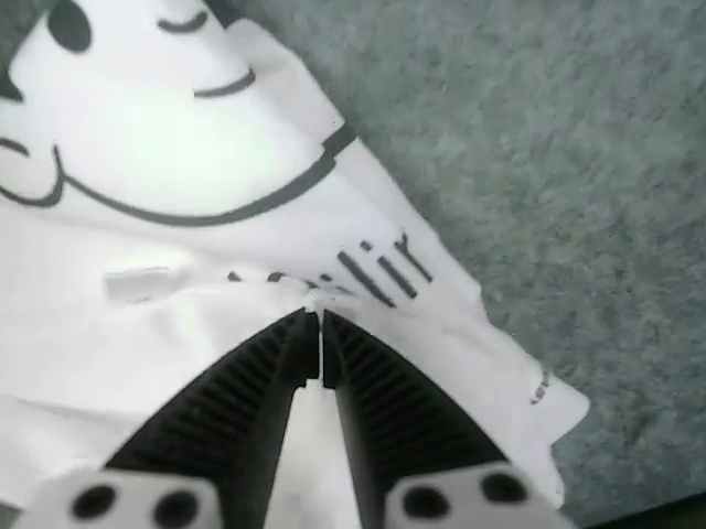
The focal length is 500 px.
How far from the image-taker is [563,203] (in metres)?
0.135

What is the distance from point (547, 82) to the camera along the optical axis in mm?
121

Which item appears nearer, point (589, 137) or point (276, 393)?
point (276, 393)

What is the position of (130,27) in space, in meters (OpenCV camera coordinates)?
(-0.040, -0.043, 0.094)

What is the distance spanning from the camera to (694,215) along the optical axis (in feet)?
0.442

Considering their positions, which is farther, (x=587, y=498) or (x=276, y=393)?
(x=587, y=498)

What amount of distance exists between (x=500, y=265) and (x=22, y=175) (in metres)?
0.123

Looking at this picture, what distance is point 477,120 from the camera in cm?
12.6

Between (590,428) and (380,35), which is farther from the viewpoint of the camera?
(590,428)

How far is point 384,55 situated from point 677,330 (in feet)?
0.391

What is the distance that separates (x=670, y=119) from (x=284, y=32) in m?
0.096

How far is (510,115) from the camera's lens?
0.125 meters

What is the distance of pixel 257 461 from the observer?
8.9 cm

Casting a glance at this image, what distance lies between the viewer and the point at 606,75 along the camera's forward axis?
12.0 cm

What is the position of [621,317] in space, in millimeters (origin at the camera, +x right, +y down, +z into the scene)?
(82, 18, 151)

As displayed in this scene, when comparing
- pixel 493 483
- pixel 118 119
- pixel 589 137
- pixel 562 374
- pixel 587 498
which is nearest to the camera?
pixel 493 483

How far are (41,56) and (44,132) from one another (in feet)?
0.051

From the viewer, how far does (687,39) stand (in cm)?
11.5

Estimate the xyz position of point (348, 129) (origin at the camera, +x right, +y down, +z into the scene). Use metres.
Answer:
(0.000, -0.031, 0.120)

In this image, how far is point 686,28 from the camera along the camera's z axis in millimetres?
114

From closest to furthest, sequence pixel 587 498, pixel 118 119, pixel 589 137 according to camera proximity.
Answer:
pixel 118 119 < pixel 589 137 < pixel 587 498

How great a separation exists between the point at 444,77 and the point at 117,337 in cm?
11.4
